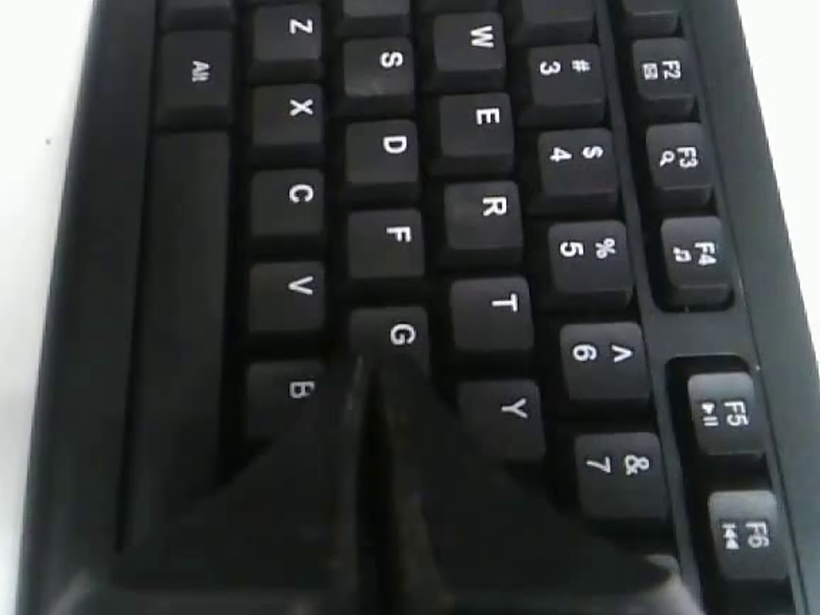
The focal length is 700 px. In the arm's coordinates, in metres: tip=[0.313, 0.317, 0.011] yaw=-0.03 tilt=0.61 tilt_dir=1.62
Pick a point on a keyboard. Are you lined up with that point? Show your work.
Keyboard: at (467, 154)
Spot straight below the gripper: (372, 440)
Gap right in the picture ≈ 0.018 m
Gap up in the picture ≈ 0.055 m
Picture right, in the arm's axes = (cos(yaw), sin(yaw)) = (cos(-0.03), sin(-0.03)) = (1.000, -0.030)
Picture up, in the arm's axes = (-sin(yaw), cos(yaw)) = (0.030, 1.000)
Move = gap right · picture right + gap up · picture up = 0.018 · (1.000, -0.030) + 0.055 · (0.030, 1.000) = (0.020, 0.054) m
Target = tip + move = (0.313, 0.317) + (0.020, 0.054) = (0.333, 0.371) m
Distance to move = √(0.020² + 0.054²) = 0.058 m
Lined up (within 0.02 m)? 0.058 ≥ 0.02, so no
